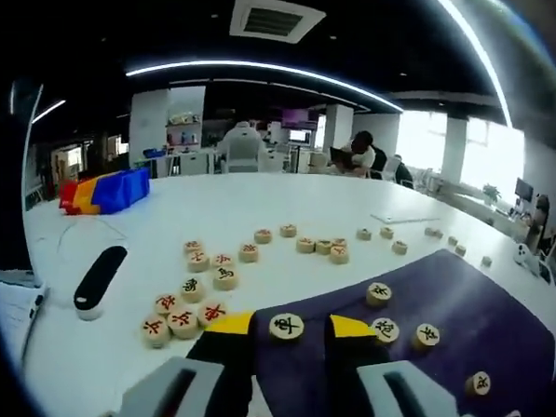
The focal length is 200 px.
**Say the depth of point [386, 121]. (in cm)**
From the viewpoint of this photo, point [386, 121] is 495.3 cm away.

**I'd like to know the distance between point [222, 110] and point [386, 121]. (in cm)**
The distance separating point [222, 110] and point [386, 121] is roughly 487.3 cm.

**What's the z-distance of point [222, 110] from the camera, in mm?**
Point [222, 110] is at a depth of 5037 mm.

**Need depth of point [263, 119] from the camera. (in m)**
From the lens, point [263, 119] is about 5.486 m away.

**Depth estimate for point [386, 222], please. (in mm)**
In this image, the depth of point [386, 222] is roughly 393 mm.

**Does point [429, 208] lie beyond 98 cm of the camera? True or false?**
False.

